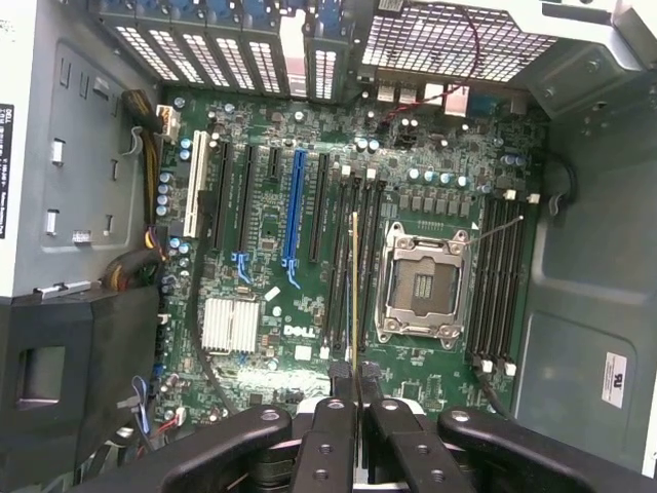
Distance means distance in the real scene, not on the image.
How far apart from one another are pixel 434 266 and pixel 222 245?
0.588 feet

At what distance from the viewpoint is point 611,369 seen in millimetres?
245

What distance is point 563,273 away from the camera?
0.308 metres

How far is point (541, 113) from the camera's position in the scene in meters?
0.342

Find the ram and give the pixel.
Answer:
(354, 288)

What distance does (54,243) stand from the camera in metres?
0.223

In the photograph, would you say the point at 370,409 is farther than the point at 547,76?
No

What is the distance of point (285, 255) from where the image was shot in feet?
1.093

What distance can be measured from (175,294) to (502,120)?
315 millimetres

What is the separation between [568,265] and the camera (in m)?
0.303

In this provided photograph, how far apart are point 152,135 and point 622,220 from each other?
1.090ft

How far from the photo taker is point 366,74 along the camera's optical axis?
1.021 ft

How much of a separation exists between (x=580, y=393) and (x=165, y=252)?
325mm

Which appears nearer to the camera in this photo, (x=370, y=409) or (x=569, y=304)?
(x=370, y=409)

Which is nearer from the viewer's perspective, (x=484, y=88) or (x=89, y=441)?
(x=89, y=441)

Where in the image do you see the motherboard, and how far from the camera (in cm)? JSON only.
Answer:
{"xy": [267, 231], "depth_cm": 34.0}

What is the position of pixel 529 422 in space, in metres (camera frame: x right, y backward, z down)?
(0.165, -0.327, 0.140)

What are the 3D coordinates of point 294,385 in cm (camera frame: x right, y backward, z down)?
(-2.8, -34.5, 11.4)

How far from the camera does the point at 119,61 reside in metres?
0.267
